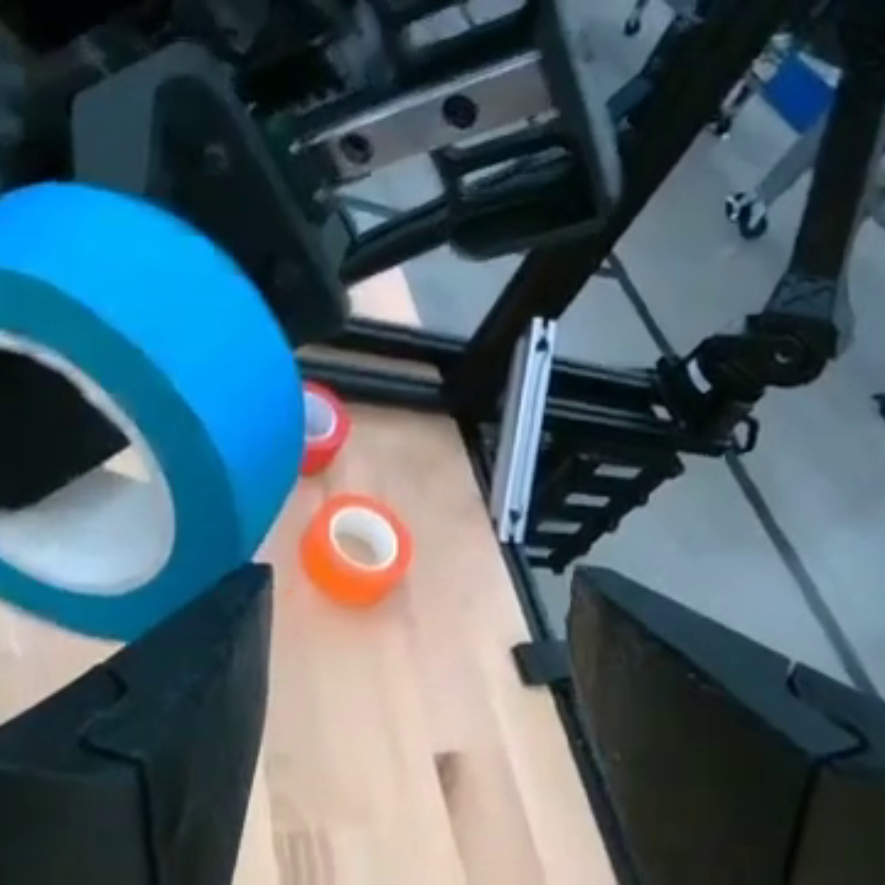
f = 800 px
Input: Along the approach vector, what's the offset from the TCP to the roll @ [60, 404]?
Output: 15mm
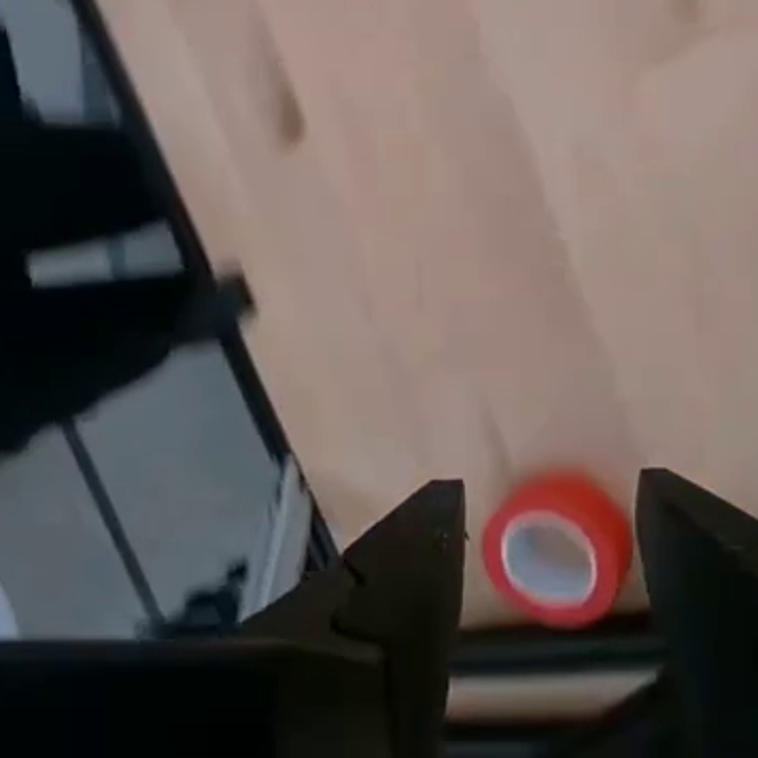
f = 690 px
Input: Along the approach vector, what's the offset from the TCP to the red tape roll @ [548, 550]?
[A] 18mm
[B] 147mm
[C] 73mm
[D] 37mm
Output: B
